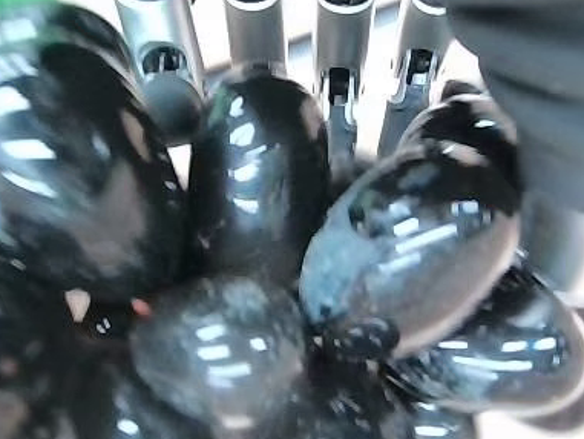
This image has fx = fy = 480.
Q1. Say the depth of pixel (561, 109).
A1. 5.4 cm

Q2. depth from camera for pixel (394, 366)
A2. 7.4 cm

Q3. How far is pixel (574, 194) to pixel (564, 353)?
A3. 2.5 cm

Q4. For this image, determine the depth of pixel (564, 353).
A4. 6.9 cm

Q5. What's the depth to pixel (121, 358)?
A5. 7.0 cm

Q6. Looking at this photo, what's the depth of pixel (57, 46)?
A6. 6.9 cm

